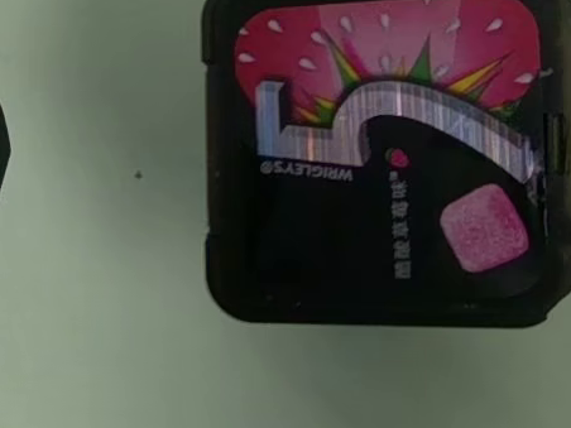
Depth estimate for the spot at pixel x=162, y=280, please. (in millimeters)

181mm

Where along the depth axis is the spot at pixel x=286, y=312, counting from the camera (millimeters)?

98mm

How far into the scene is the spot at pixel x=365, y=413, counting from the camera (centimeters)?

17.8cm

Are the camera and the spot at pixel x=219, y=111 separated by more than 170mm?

nope

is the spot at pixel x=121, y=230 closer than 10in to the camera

yep

